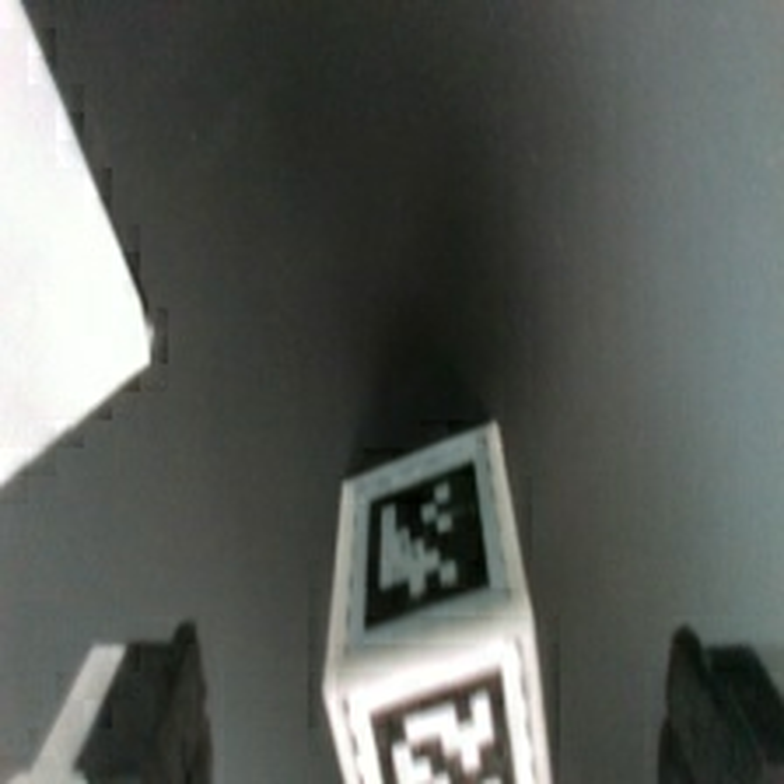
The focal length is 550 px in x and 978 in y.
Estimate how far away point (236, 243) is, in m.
0.096
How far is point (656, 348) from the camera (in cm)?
10.0
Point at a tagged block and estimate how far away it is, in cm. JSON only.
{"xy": [432, 677], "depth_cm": 8.1}
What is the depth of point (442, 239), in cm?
9.6
